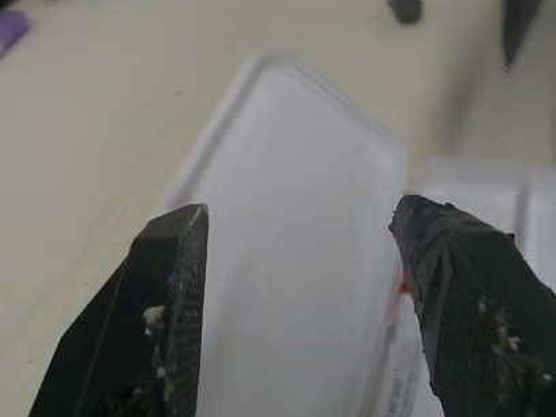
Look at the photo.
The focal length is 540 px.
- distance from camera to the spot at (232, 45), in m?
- Approximately 0.355 metres
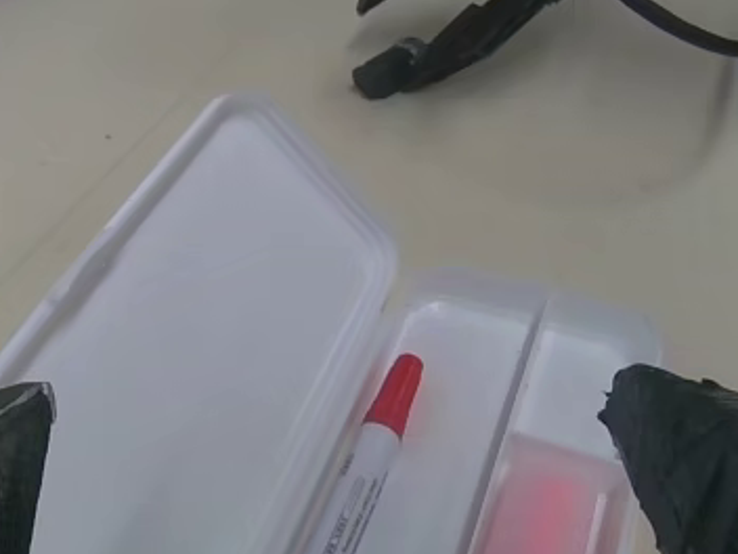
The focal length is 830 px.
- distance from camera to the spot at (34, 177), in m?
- Approximately 0.356 metres
